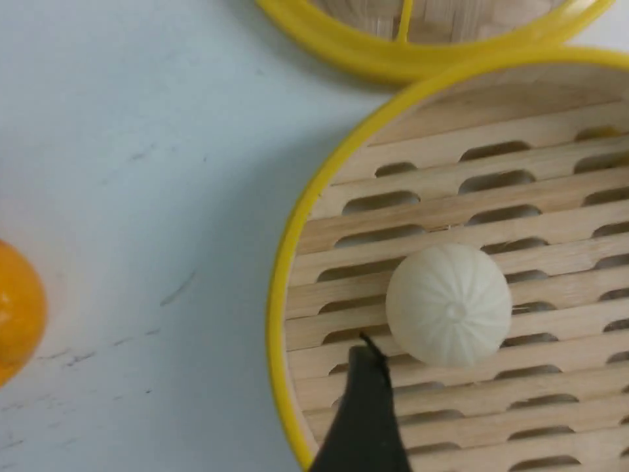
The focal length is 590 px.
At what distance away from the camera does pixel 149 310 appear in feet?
0.955

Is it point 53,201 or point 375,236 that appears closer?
point 375,236

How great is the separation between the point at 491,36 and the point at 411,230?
0.302 feet

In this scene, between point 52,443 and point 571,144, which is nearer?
point 571,144

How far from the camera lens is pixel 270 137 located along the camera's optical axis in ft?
0.950

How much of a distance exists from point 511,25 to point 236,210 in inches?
5.92

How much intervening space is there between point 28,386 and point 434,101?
0.777 ft

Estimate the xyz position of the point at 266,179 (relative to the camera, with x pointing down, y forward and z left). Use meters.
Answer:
(-0.028, 0.290, 0.023)

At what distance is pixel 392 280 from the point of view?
239 millimetres

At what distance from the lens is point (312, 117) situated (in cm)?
28.9

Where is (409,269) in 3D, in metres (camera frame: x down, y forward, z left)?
(0.013, 0.233, -0.037)

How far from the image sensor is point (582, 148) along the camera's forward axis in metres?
0.250

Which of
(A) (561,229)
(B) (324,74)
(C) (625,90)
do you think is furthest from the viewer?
(B) (324,74)

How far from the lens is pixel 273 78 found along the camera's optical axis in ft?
0.949

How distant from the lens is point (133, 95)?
0.291 meters

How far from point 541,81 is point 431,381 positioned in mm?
129

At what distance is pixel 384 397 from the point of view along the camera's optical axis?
0.094m

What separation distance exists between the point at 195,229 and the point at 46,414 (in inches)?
4.69

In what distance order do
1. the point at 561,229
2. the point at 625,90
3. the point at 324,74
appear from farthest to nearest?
the point at 324,74, the point at 561,229, the point at 625,90

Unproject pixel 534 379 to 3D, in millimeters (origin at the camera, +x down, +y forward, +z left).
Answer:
(60, 250, -92)

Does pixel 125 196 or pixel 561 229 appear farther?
pixel 125 196

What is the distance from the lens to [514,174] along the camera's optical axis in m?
0.261

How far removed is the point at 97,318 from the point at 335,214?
132mm
